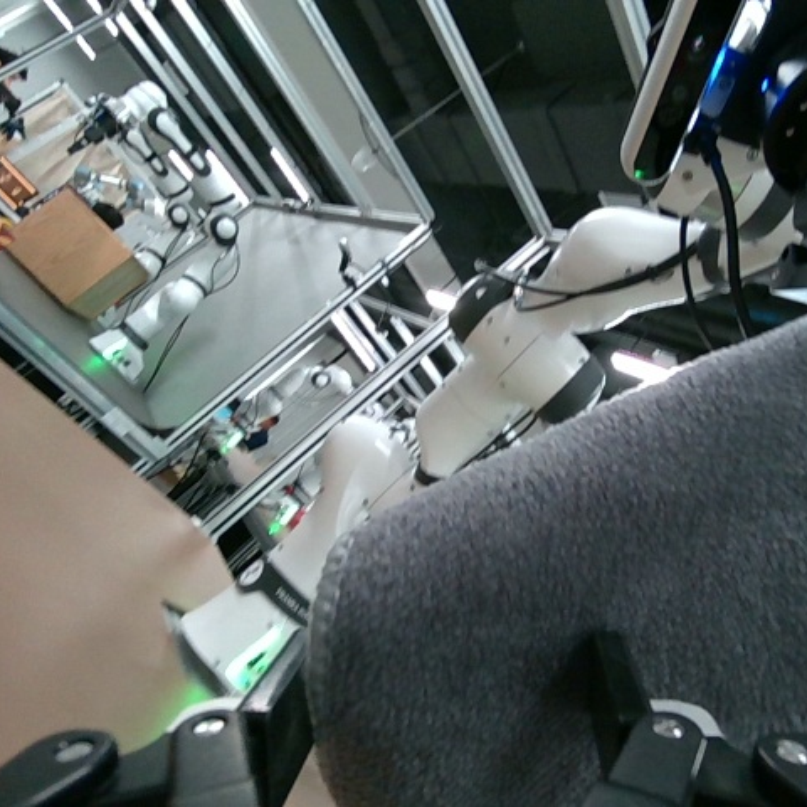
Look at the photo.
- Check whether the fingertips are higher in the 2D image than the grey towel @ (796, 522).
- No.
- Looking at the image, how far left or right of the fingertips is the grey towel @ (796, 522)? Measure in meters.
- Something like 0.084 meters right.
